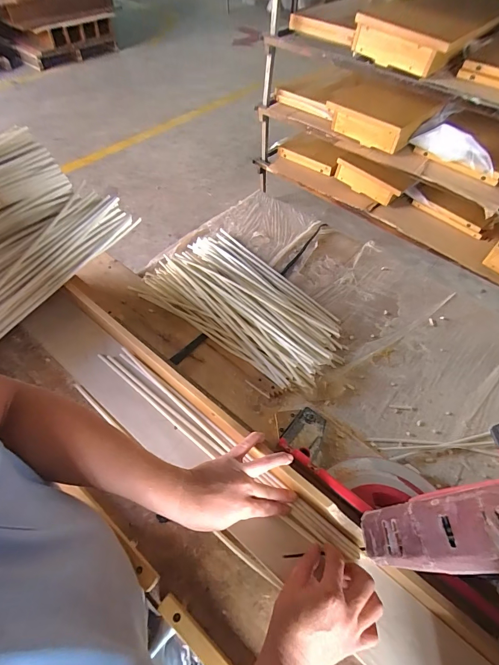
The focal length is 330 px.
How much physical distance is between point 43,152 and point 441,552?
0.828m

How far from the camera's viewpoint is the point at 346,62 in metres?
1.623

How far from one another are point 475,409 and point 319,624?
58.0cm

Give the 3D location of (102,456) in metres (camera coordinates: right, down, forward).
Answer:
(-0.169, 0.144, 0.381)

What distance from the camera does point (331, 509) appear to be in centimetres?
43.9

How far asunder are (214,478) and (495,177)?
1.744m

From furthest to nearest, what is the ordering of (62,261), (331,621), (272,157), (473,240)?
(272,157)
(473,240)
(62,261)
(331,621)

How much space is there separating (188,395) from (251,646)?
328 mm

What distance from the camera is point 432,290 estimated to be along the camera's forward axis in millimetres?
947

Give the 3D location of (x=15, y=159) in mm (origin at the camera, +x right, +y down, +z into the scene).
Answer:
(-438, -323, 628)

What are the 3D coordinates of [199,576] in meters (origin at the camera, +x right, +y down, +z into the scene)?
(-0.067, 0.323, 0.433)

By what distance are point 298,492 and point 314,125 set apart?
1914 mm

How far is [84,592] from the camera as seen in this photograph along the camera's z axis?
0.277m

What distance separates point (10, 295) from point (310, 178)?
1850mm

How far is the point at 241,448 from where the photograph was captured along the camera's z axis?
45.6cm

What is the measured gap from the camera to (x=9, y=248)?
622mm

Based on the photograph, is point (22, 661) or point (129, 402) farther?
point (129, 402)

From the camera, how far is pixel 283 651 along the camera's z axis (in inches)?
13.27

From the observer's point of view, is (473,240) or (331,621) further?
(473,240)

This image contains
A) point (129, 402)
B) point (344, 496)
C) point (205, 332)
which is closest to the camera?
point (344, 496)

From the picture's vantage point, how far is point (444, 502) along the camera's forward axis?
237 millimetres

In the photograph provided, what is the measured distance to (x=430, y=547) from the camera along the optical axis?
0.234 metres
